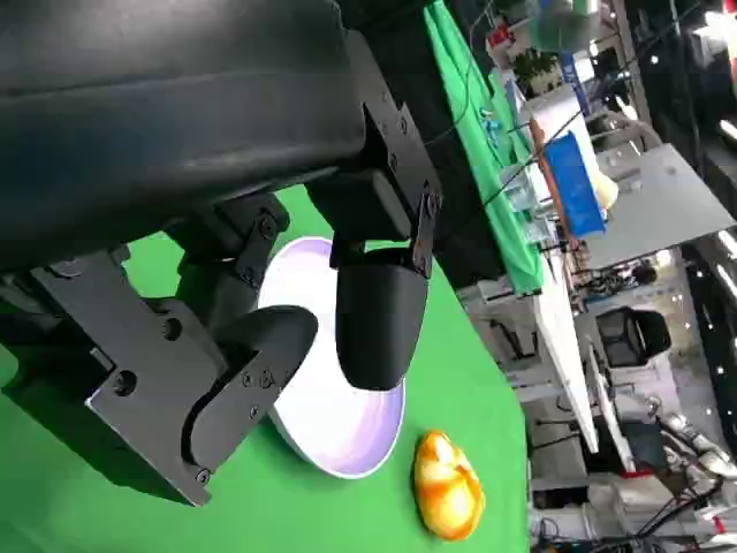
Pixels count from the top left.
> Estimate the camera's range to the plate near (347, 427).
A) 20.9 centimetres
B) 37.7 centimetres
B) 37.7 centimetres
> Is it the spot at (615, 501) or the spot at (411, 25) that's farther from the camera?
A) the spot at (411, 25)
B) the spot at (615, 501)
B) the spot at (615, 501)
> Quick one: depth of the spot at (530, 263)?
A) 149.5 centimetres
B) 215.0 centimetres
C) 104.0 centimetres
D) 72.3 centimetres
C) 104.0 centimetres
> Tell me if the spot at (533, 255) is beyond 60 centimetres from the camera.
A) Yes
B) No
A) Yes
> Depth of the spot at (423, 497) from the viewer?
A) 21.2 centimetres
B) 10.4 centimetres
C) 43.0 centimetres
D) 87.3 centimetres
C) 43.0 centimetres
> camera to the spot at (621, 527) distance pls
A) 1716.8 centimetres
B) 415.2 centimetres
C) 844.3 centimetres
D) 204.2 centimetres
D) 204.2 centimetres
